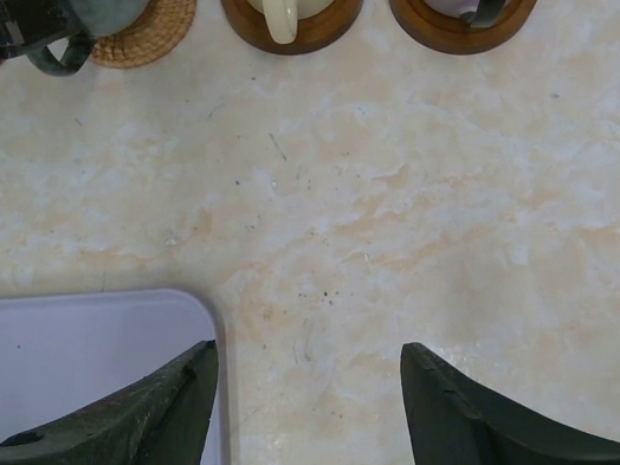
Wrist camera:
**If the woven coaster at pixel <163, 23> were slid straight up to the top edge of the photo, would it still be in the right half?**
no

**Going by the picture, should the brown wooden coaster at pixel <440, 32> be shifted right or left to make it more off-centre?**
right

